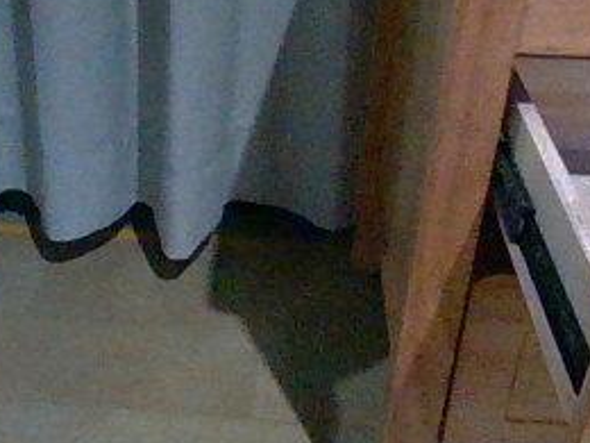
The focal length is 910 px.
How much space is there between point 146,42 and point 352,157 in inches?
9.52

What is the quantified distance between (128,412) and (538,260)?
1.537 ft

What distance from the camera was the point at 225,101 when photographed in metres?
0.87

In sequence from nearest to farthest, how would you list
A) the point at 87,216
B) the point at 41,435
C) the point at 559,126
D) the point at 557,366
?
the point at 557,366
the point at 559,126
the point at 41,435
the point at 87,216

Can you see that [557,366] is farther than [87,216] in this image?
No

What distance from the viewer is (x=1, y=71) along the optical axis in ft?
2.91

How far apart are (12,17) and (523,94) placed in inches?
21.85

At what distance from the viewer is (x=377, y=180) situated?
0.87 m

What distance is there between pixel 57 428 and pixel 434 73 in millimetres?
462

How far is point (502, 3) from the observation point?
466 millimetres

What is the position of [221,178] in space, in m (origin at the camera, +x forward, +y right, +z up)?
(0.923, -0.076, 0.044)

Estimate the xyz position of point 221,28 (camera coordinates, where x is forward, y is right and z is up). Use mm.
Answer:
(823, -68, 176)

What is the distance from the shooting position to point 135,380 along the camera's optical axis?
0.83 meters

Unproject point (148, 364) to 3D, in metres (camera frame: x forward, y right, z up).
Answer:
(0.845, -0.138, -0.134)

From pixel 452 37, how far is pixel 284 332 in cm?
48.0

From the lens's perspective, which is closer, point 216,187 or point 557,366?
point 557,366

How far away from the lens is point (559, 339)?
39.3 cm

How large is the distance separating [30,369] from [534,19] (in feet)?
1.86

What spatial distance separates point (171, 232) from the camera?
3.095ft

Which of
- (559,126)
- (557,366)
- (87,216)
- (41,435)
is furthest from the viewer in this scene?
(87,216)

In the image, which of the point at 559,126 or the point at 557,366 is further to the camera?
the point at 559,126

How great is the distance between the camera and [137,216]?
3.460 ft

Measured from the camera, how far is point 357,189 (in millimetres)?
938
